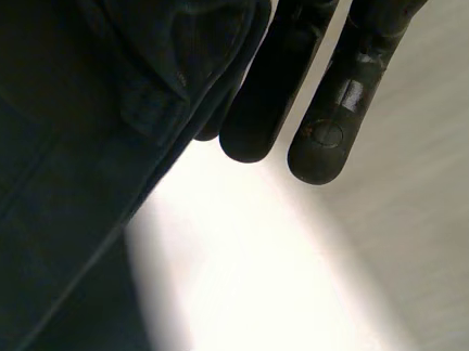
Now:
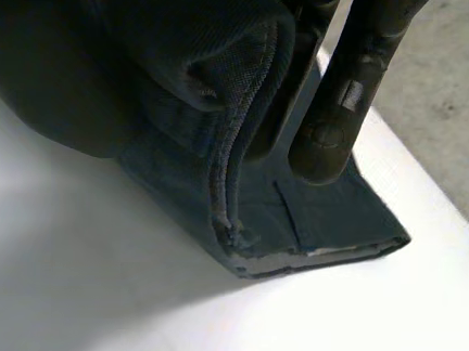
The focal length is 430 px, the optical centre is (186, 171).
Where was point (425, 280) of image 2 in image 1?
out of view
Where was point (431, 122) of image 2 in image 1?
[348, 190]
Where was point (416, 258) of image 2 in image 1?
[304, 331]
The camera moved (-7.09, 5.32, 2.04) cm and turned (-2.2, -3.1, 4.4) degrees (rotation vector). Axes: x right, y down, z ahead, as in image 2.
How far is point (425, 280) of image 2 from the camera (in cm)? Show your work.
Same point in image 1: out of view, so can't triangulate
Estimated depth ≈ 40.6 cm
